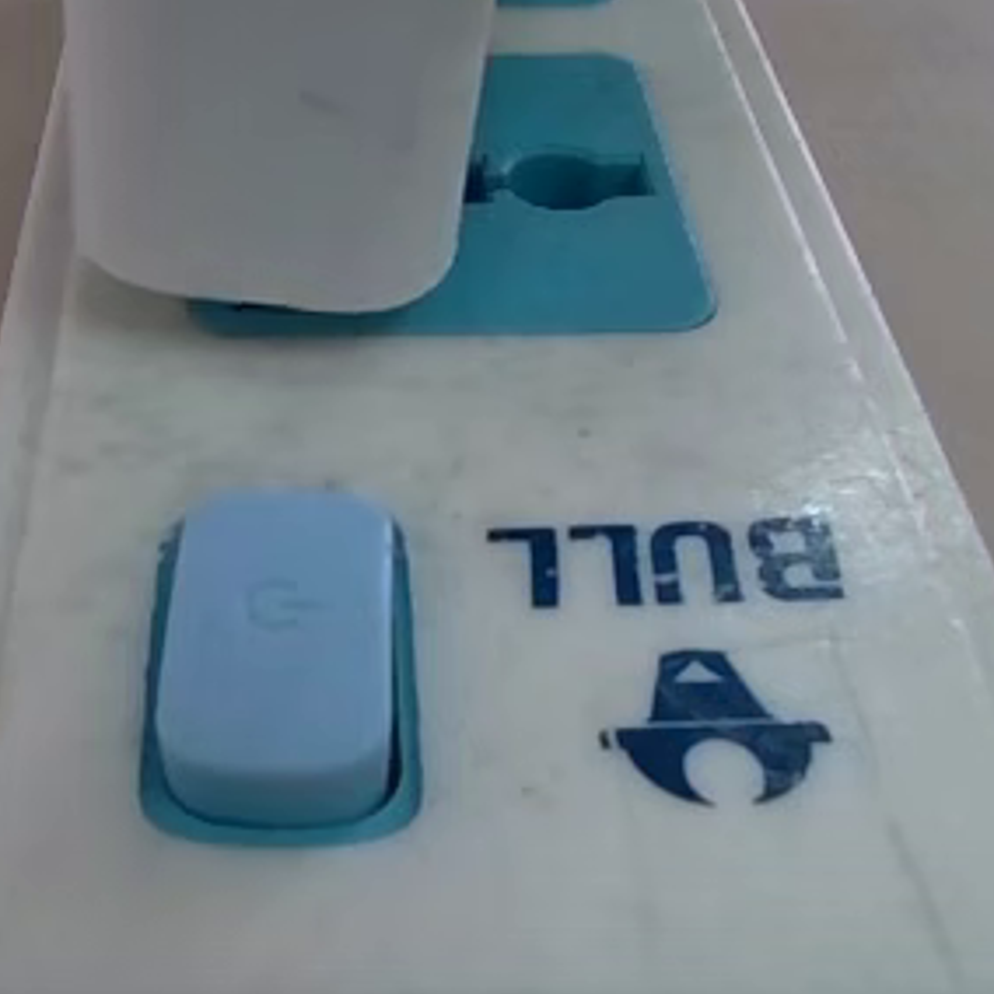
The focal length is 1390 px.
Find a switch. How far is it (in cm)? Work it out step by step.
Position in the image: (278, 694)
Edge pixels: (159, 659), (393, 659)
Span in the image = 393 - 159 = 234 px
Real span ~ 1.1 cm
Depth = focal length * real span / span in the image = 1390 * 1.1 / 234 = 6.5 cm
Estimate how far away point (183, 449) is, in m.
0.082
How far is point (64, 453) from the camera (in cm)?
8.3
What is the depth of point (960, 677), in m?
0.070
